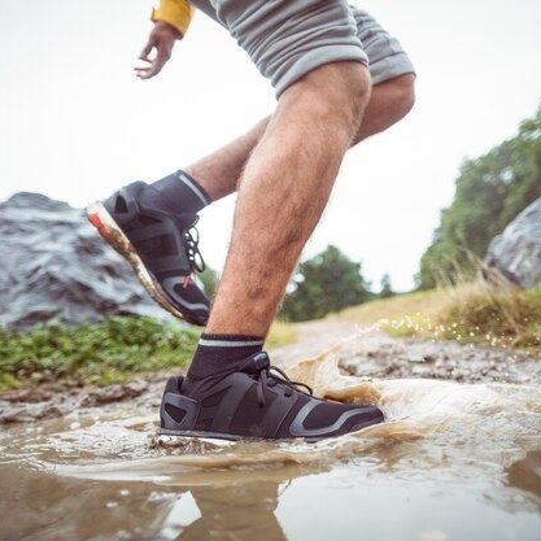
Input: distance from camera to the large rock at (42, 269)? Tell me briefly.
Output: 104.6 in.
Input: How long is the black sneaker at (258, 409) from one end to the other? Tell me briefly.
Output: Looks like 10.7 in.
Input: Which one's further back, the black sneaker at (258, 409) or the raised sneaker at (156, 248)? Tell me briefly.
Output: The farther one is the raised sneaker.
Input: Edge to edge, how wide is the black sneaker at (258, 409)? Tell me briefly.
Output: Best guess: 4.2 in.
